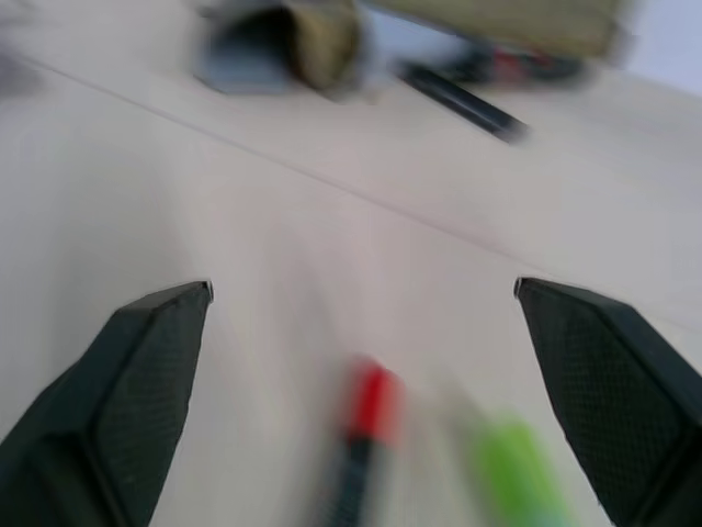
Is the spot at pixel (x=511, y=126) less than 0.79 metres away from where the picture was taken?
yes

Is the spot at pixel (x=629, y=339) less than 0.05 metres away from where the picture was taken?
no

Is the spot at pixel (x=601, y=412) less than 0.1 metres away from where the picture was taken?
yes

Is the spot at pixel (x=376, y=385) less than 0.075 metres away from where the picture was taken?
no

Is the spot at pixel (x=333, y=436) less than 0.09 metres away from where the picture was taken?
no

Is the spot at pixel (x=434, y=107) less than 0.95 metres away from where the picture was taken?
yes

